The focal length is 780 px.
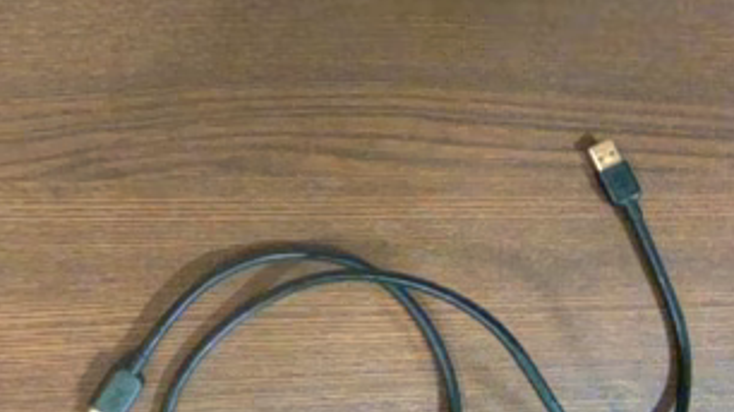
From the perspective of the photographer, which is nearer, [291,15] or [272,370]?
[272,370]

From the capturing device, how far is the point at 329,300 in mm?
353

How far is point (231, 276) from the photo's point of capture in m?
0.338

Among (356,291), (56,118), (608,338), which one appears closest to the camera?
(56,118)

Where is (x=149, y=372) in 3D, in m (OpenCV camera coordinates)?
(-0.091, 0.070, 0.319)

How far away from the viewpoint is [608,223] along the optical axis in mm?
411

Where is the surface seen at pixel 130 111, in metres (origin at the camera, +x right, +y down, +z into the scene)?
(-0.105, -0.042, 0.333)

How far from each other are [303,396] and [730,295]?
0.746ft

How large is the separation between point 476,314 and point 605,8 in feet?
0.594

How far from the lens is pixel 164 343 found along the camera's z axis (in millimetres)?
323

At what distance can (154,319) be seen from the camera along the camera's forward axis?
1.060ft

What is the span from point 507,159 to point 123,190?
186mm

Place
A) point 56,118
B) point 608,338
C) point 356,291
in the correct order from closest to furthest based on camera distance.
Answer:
point 56,118, point 356,291, point 608,338

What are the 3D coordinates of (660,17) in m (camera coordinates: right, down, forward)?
(0.152, -0.101, 0.446)

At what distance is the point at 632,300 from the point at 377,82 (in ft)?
0.534

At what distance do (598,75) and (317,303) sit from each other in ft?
0.630

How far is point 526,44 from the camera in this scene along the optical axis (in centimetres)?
41.3

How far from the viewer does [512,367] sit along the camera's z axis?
1.247ft

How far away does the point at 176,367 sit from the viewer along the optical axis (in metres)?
0.323

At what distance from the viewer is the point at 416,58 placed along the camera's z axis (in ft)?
1.276

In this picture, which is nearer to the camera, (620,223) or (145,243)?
(145,243)

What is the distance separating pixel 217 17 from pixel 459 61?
0.400 feet

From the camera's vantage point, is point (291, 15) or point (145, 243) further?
point (291, 15)
